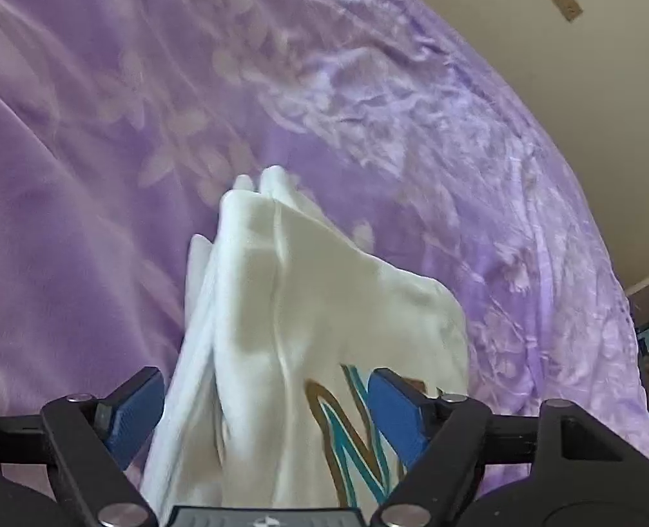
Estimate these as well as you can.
Question: how far away is the point at (631, 277) from the camera in this shot
Answer in cm. Round it.
Answer: 269 centimetres.

Question: Out of the point at (455, 74) and the point at (340, 264), which is closer in?
Answer: The point at (340, 264).

Question: So which is further, the point at (120, 162) or the point at (386, 5)?
Answer: The point at (386, 5).

Question: From the camera's point of view, is the point at (493, 163) or the point at (412, 242) farther away?
Answer: The point at (493, 163).

Question: Using depth, how far is the point at (120, 162) from the point at (455, 74), in cm? Round it.
Answer: 88 centimetres.

